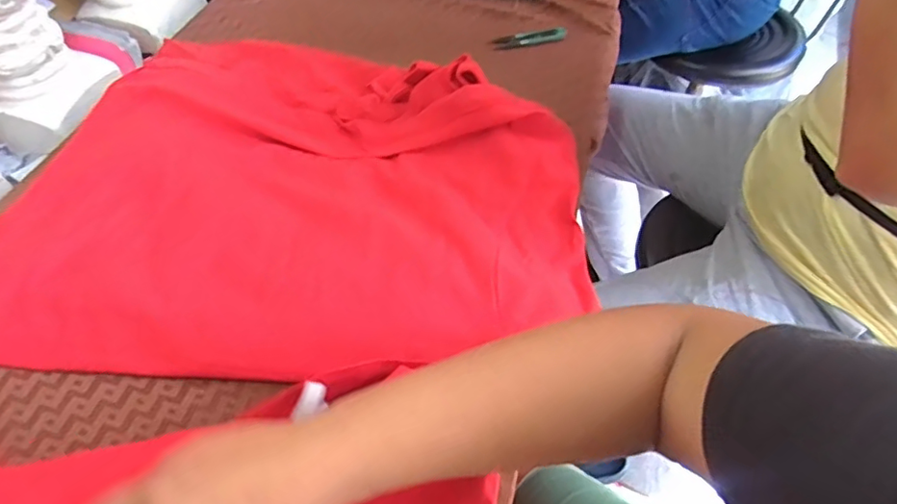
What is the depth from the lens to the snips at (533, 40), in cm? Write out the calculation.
Edges: (491, 44), (566, 33)
Actual span parallel to the image plane ≈ 10.2 cm
Apparent span = sqrt((566 - 491)^2 + (44 - 33)^2) = 76 px
Focal length ≈ 550 px
Distance = focal length * actual span / apparent span = 550 * 10.2 / 76 = 73.8 cm
